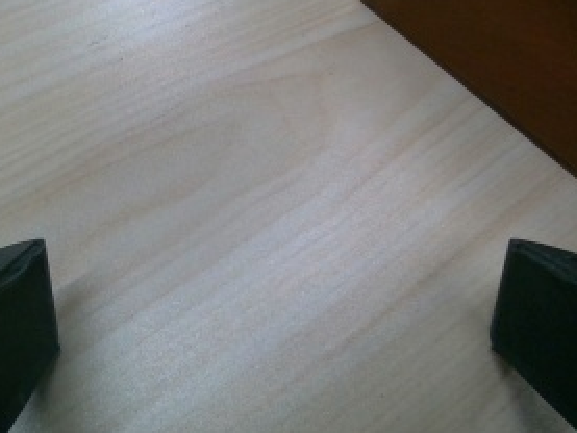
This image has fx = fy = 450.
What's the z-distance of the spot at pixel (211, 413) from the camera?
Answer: About 9.3 centimeters.
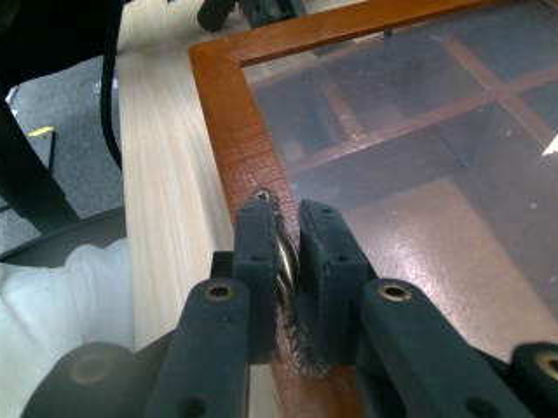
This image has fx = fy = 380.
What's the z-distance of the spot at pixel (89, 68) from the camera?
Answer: About 156.7 centimeters.
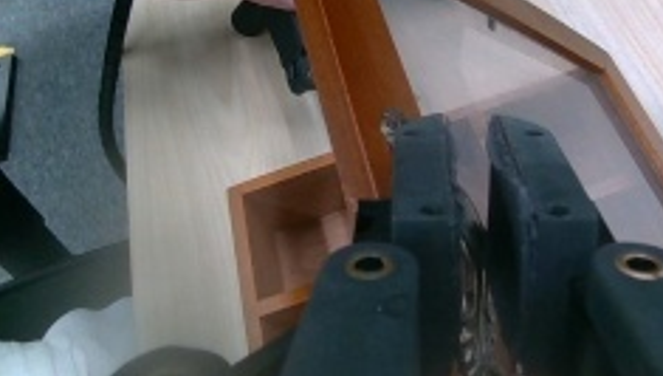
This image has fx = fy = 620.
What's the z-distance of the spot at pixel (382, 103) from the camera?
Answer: About 16.0 centimeters.
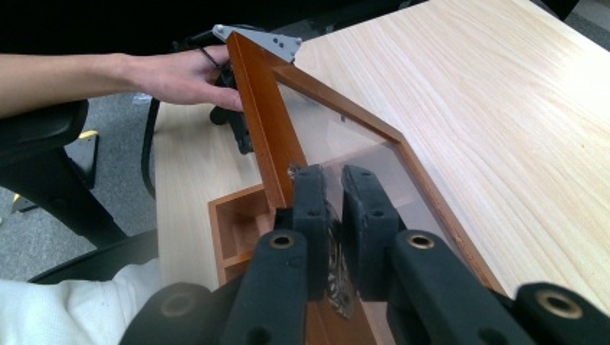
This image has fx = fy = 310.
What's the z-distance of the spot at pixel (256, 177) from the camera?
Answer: About 37.7 centimeters.
